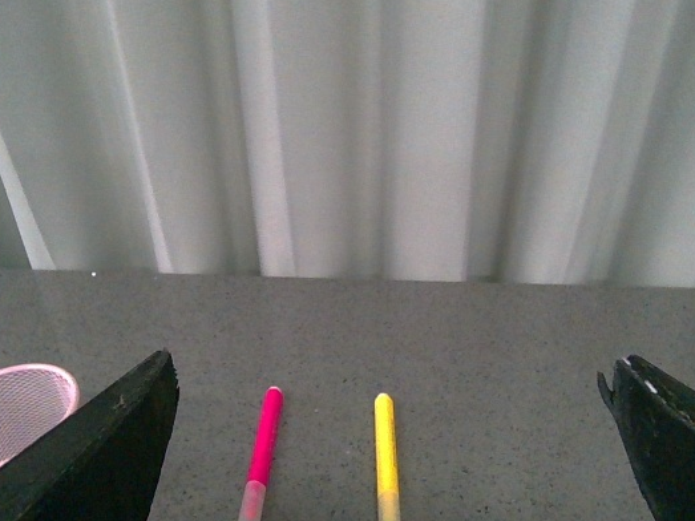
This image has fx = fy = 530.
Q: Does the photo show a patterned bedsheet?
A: no
